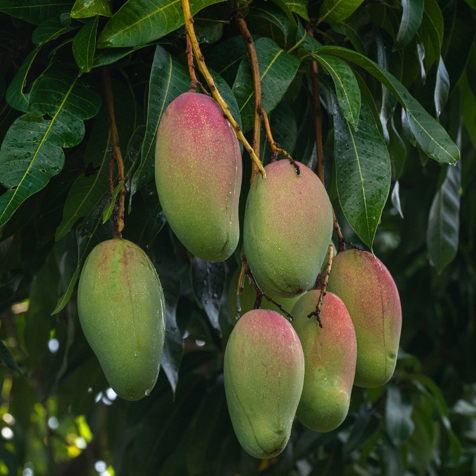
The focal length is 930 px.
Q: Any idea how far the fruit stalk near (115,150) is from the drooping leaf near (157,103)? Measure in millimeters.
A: 64 millimeters
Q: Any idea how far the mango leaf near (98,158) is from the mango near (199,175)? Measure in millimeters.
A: 207 millimeters
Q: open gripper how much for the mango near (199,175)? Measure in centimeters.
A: 6.2 centimeters
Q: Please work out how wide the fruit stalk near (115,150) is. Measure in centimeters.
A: 0.6 centimeters
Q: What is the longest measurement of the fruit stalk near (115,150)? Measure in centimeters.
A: 14.2 centimeters
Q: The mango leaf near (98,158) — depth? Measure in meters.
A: 0.841 meters
